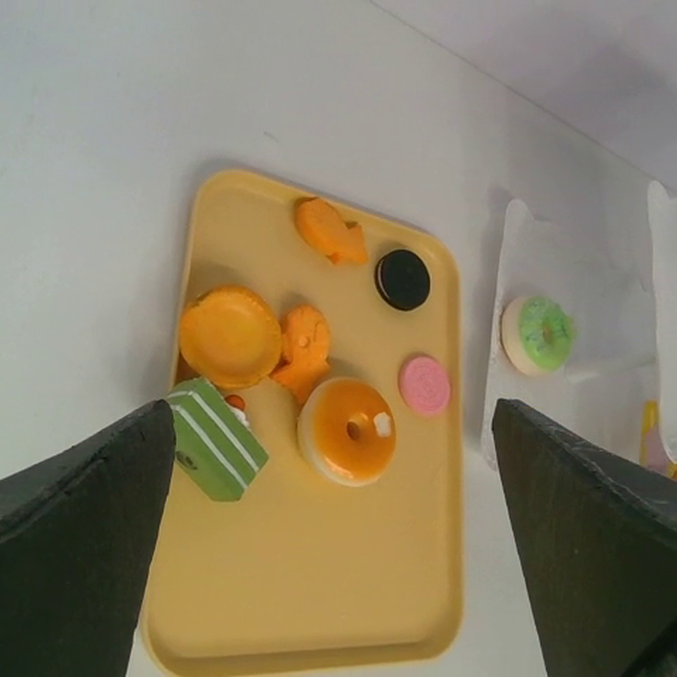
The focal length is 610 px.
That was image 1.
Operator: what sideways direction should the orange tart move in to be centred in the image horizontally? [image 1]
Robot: right
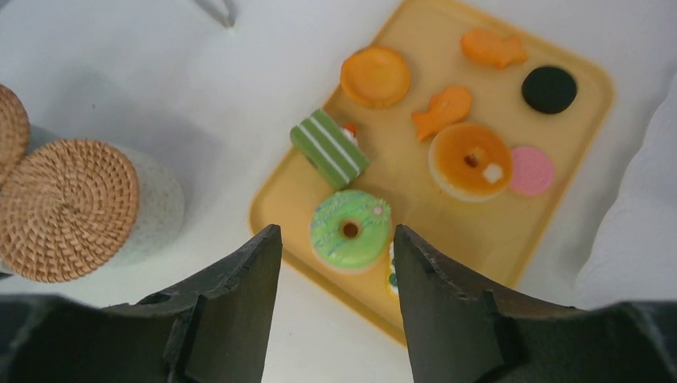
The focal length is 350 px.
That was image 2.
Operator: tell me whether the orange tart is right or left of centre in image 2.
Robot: right
